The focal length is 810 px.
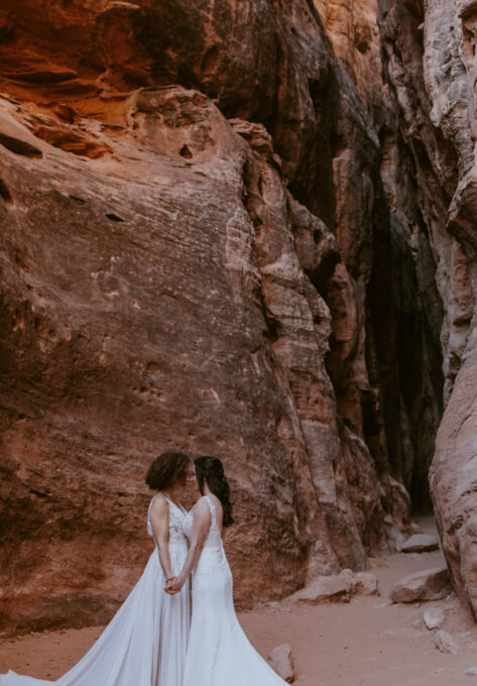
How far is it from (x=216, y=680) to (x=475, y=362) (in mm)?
4650

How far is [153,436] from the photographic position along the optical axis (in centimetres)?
788

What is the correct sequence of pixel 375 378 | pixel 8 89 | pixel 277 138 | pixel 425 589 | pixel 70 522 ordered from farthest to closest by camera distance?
pixel 375 378 > pixel 277 138 > pixel 8 89 > pixel 425 589 > pixel 70 522

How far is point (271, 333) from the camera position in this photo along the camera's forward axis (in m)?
10.8

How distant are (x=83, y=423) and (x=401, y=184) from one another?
19.8 metres

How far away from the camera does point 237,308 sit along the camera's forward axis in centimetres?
956

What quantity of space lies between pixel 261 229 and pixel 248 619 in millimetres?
5683

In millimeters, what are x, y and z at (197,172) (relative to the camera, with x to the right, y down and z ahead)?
(-544, -2247, 10584)

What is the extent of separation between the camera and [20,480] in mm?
6631

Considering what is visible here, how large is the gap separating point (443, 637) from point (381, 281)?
51.0 ft

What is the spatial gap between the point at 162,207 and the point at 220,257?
0.92 m

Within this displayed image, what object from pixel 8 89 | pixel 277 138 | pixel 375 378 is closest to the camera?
pixel 8 89

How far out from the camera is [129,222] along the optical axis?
897 cm

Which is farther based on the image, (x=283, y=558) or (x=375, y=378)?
(x=375, y=378)

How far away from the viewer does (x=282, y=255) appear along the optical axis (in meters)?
11.3

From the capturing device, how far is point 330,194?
54.8ft

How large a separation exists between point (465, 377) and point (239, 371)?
7.88ft

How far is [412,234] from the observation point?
25.9m

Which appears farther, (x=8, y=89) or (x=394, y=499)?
(x=394, y=499)

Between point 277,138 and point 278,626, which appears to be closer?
point 278,626

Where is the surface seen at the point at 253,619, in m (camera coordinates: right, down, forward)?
(0.13, 2.50, 7.52)

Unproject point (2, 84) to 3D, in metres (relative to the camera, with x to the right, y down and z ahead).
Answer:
(-3.33, -3.64, 11.23)

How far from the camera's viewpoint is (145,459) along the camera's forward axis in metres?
7.68
